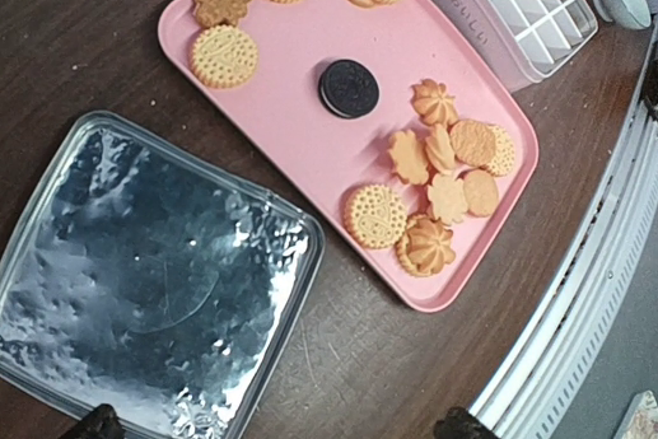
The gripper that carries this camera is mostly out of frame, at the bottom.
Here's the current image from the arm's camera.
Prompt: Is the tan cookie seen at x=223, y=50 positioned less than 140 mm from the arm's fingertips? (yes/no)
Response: No.

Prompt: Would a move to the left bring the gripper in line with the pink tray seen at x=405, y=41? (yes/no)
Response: No.

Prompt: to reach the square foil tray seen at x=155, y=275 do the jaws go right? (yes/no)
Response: No.

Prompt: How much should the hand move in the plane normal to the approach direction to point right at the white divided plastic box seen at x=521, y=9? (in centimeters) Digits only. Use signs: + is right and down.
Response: +23.8, -12.8

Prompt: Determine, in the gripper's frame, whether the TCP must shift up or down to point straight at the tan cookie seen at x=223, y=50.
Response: up

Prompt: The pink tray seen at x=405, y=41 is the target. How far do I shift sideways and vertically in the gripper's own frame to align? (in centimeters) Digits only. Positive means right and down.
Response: +10.7, -8.2

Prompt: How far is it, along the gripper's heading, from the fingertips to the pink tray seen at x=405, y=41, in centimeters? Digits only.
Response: 30.5

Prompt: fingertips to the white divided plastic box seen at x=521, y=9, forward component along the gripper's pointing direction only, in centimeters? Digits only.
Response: 33.6

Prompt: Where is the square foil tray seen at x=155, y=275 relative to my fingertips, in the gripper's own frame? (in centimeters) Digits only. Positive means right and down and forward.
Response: -7.9, +5.8, +16.0

